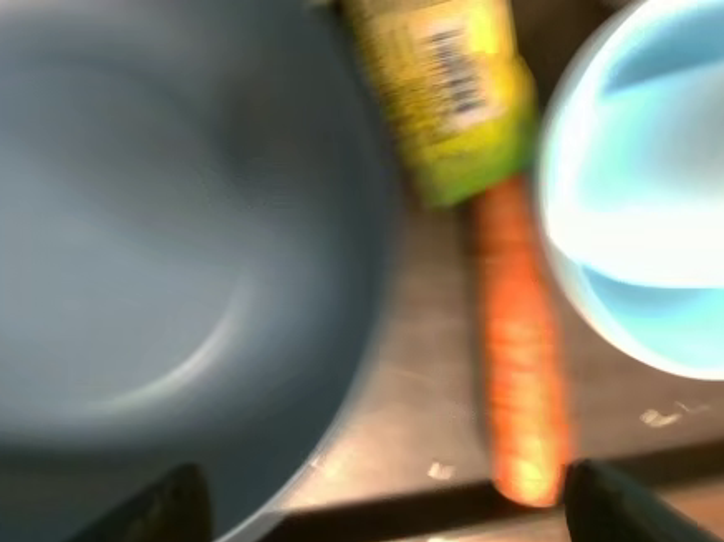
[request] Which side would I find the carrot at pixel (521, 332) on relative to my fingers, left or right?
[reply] Right
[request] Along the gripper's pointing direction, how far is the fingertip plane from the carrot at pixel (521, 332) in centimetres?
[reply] 9.0 centimeters
